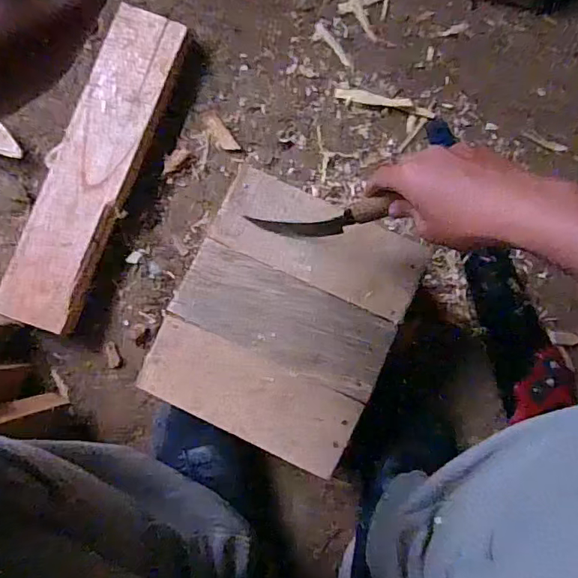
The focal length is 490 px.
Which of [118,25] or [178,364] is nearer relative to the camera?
[178,364]

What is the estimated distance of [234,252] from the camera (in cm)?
54.0

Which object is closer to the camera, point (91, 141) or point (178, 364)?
point (178, 364)

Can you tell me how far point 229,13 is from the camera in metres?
0.669

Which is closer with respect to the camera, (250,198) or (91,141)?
(250,198)

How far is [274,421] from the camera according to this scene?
1.739ft

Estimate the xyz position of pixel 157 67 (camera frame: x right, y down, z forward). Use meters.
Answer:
(-0.166, -0.279, 0.623)

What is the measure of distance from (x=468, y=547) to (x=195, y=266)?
0.381 m

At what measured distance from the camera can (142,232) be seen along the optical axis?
2.130 feet

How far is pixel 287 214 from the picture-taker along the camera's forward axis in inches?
21.12

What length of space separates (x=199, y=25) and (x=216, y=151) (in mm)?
174

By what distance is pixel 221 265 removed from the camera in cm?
54.1

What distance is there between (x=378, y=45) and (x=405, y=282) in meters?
0.355

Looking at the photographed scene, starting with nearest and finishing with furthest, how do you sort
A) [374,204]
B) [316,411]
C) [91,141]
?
[374,204], [316,411], [91,141]

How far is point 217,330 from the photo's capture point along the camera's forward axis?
1.777 ft

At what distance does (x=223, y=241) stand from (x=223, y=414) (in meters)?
0.189

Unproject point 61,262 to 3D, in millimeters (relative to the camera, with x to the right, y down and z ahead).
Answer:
(-279, -33, 612)

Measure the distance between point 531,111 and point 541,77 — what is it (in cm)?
5.0

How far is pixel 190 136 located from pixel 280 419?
15.13 inches

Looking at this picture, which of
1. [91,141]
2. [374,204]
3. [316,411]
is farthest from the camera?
[91,141]

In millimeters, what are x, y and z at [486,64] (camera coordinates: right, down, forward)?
(272, -309, 661)

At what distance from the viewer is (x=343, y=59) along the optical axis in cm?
66.0

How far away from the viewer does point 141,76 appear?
0.623 m
